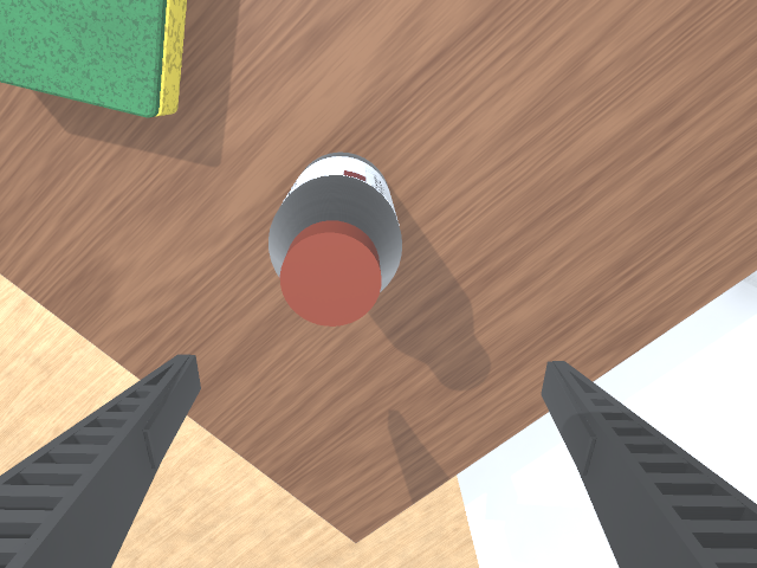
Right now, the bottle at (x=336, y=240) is 1.6 inches from the gripper tips.
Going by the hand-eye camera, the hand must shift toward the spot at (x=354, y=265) up.
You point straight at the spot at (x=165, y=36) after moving 3.2 inches to the left and 3.7 inches up.
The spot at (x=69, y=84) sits 6.5 inches from the gripper's fingertips.
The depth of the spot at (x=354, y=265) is 5.6 inches.
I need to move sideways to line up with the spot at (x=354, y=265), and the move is 0.2 inches to the left.
